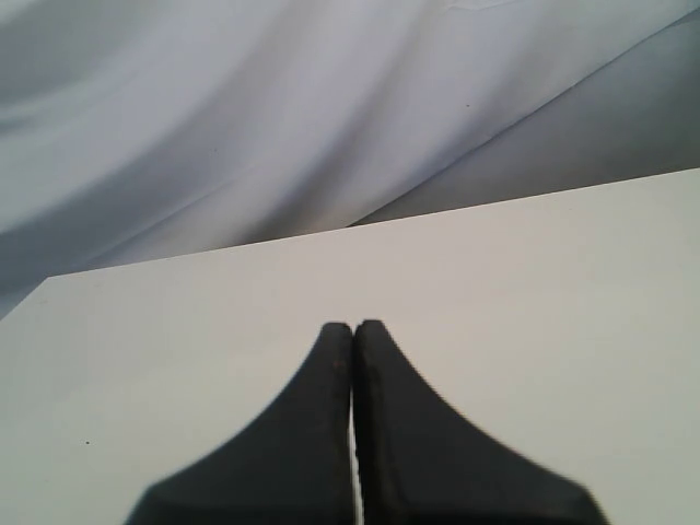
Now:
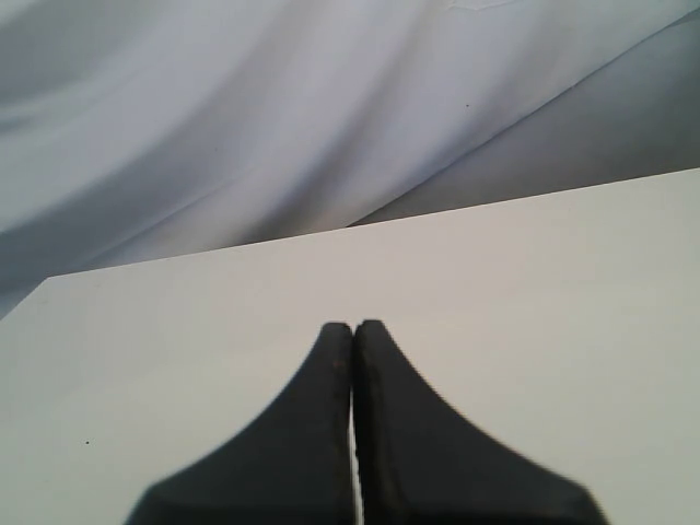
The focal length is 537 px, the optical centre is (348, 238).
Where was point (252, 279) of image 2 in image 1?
[252, 279]
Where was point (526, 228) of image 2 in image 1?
[527, 227]
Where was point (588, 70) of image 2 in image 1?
[589, 70]
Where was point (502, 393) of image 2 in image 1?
[504, 392]
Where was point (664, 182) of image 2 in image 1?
[665, 181]
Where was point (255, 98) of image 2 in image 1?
[255, 98]
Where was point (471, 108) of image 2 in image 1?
[472, 108]
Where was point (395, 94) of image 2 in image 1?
[395, 94]
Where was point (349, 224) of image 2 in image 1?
[349, 224]
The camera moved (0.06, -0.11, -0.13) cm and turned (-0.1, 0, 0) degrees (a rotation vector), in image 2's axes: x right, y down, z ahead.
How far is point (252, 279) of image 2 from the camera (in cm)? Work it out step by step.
Same point in image 1: (252, 279)
Lens distortion: small
Corrected for the turn = (252, 279) rotated by (0.1, 0, 0) degrees = (252, 278)
Disparity in y = 278 − 279 = -1 px, too small to triangulate
Estimated depth ≈ 64.2 cm
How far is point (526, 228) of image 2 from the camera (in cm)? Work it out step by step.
Same point in image 1: (527, 227)
Lens distortion: small
Corrected for the turn = (527, 227) rotated by (0.1, 0, 0) degrees = (527, 226)
Disparity in y = 226 − 228 = -2 px, too small to triangulate
Estimated depth ≈ 61.6 cm
